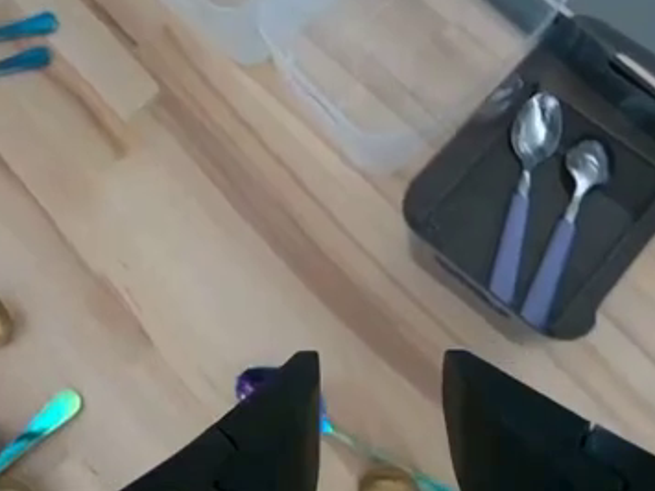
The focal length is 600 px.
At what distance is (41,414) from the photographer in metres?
0.42

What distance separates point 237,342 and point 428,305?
0.462ft

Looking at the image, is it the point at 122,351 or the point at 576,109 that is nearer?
the point at 122,351

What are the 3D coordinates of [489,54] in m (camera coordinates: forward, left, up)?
(0.491, -0.132, 0.155)

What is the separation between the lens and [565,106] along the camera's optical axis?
1.535ft

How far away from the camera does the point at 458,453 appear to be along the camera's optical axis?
97mm

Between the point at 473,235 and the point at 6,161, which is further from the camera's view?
the point at 6,161

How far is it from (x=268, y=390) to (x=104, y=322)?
39.1 cm

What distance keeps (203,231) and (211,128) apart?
0.09 m

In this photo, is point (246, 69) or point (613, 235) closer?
point (613, 235)

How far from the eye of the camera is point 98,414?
0.42 metres

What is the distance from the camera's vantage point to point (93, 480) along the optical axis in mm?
406

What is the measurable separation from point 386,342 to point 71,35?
37.4cm

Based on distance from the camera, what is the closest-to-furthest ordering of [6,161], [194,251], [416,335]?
[416,335], [194,251], [6,161]

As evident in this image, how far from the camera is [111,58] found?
51.2 cm

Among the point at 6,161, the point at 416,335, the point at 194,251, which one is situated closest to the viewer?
the point at 416,335

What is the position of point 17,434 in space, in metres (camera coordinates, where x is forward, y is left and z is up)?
(0.419, 0.219, -0.134)

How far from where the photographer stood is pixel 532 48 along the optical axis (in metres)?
0.45

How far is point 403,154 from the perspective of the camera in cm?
46.8

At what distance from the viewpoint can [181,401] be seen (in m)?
0.42

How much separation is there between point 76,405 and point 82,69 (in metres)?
0.28

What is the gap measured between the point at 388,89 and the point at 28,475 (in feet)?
1.28

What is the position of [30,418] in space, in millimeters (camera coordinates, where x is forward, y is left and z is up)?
(423, 212, -123)
